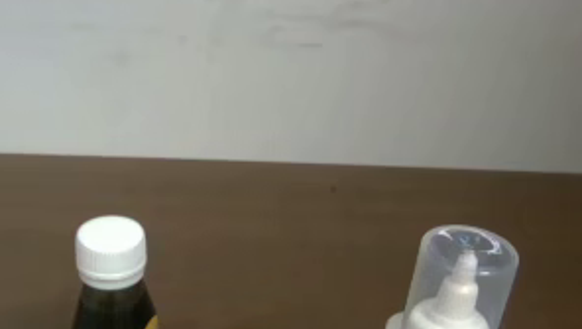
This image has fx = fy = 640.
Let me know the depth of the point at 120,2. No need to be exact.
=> 0.56 meters.
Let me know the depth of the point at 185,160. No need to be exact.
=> 0.62 meters.
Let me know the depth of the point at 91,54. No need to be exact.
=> 0.57 meters.
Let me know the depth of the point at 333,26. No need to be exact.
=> 0.59 meters.
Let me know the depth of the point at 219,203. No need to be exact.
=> 0.54 meters.
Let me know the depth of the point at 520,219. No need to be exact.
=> 0.57 meters.
